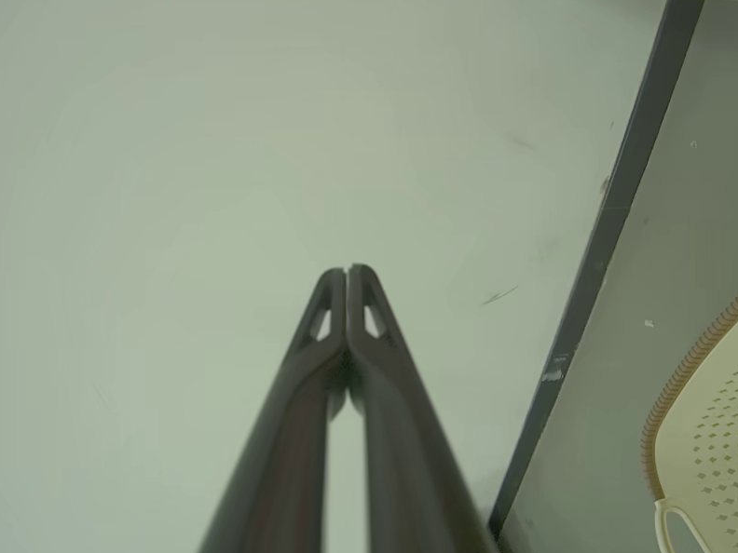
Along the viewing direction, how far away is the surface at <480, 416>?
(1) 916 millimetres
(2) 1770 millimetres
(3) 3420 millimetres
(1) 916 millimetres
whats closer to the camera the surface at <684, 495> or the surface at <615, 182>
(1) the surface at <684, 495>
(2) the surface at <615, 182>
(1) the surface at <684, 495>
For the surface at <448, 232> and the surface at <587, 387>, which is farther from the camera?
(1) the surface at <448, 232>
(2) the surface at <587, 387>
(2) the surface at <587, 387>
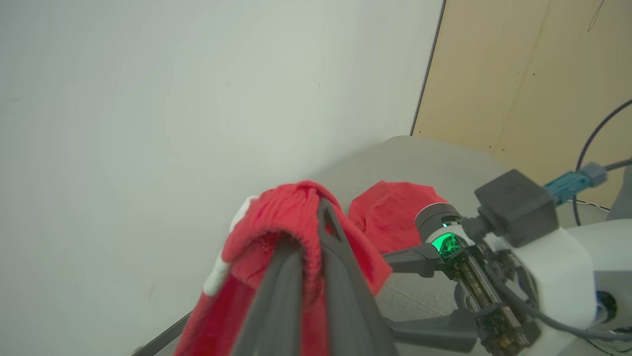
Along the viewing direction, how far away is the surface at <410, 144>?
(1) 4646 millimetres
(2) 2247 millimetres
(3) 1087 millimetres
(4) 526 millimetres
(3) 1087 millimetres
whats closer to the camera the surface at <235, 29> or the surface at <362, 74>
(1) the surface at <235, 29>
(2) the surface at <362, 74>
(1) the surface at <235, 29>
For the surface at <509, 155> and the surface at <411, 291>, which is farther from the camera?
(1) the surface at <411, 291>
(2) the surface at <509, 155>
(2) the surface at <509, 155>
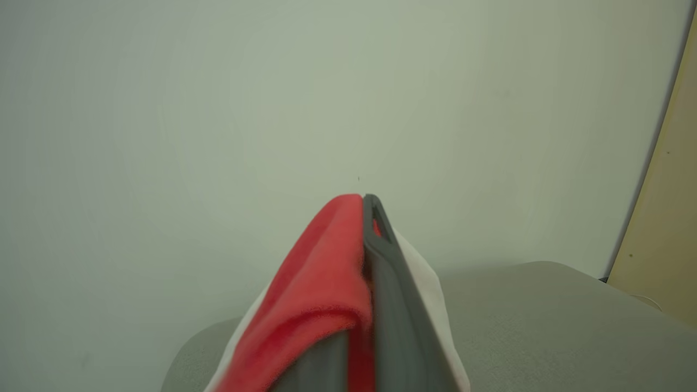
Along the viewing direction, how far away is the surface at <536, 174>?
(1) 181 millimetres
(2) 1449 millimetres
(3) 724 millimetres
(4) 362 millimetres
(3) 724 millimetres
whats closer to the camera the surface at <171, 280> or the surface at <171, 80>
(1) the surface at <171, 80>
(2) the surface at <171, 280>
(1) the surface at <171, 80>
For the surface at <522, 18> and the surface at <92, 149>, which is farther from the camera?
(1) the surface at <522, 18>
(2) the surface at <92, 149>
(1) the surface at <522, 18>
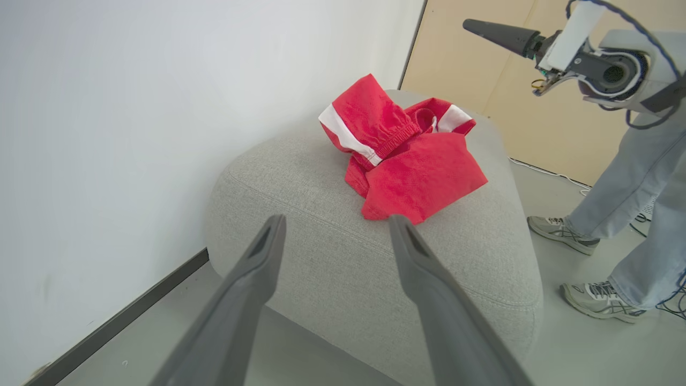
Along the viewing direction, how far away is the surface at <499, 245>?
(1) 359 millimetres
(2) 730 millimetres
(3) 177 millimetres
(1) 359 millimetres
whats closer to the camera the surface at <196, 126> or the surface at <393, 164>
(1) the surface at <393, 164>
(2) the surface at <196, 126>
(1) the surface at <393, 164>
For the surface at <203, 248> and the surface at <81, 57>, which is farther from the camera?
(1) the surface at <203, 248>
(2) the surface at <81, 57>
(1) the surface at <203, 248>
